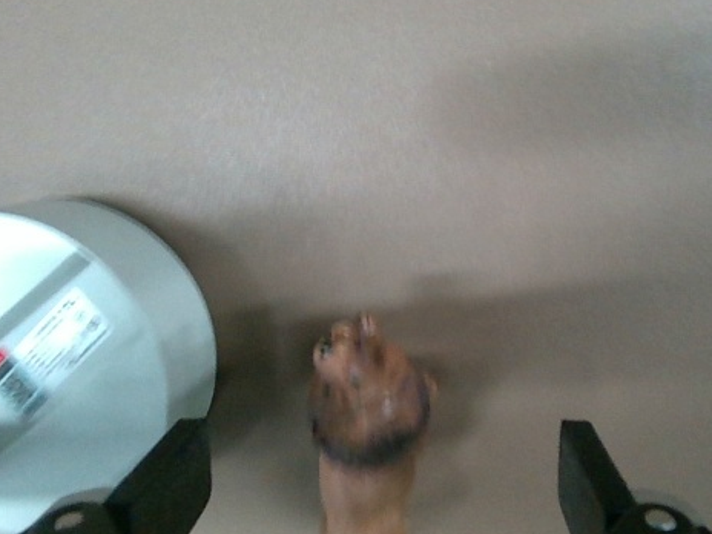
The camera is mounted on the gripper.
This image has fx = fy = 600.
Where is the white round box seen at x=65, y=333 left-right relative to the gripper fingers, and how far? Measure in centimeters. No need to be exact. About 11 cm to the left.
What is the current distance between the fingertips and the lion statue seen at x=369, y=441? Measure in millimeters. 18 mm away.
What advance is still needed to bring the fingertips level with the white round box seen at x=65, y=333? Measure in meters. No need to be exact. 0.04 m more.
